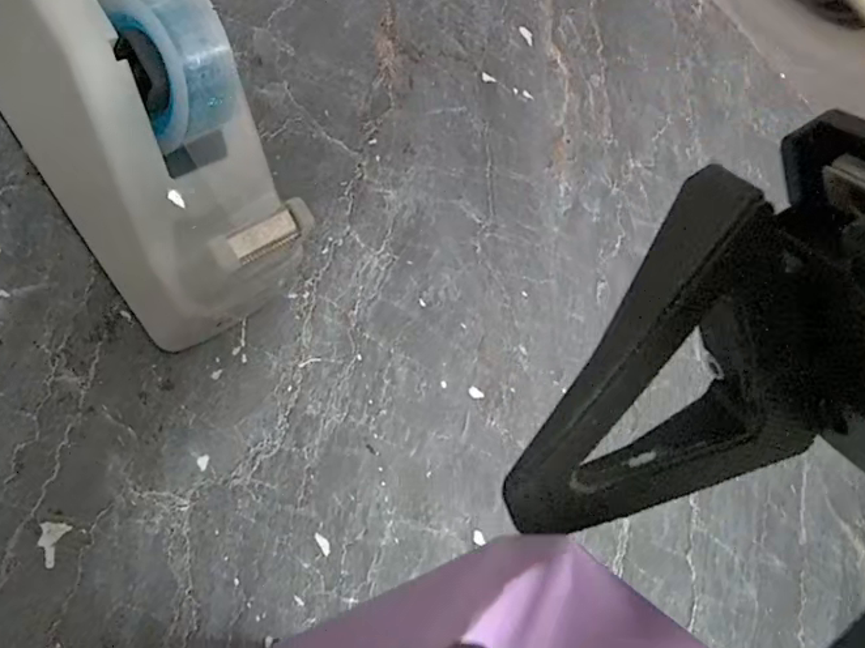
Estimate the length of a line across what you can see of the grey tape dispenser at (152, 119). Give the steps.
Actual size ≈ 6.9 cm
Edges: (49, 188), (236, 64)
Apparent size = √((236 − 49)² + (188 − 64)²) = 224 px
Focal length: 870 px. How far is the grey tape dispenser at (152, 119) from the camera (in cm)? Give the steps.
Distance from the camera = focal length × actual size ÷ apparent size = 870 × 6.9 ÷ 224 = 26.8 cm
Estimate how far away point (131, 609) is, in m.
0.24
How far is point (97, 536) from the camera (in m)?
0.24
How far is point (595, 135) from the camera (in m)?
0.45
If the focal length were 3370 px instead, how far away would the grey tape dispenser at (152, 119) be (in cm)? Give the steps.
Distance from the camera = focal length × actual size ÷ apparent size = 3370 × 6.9 ÷ 224 = 103.8 cm
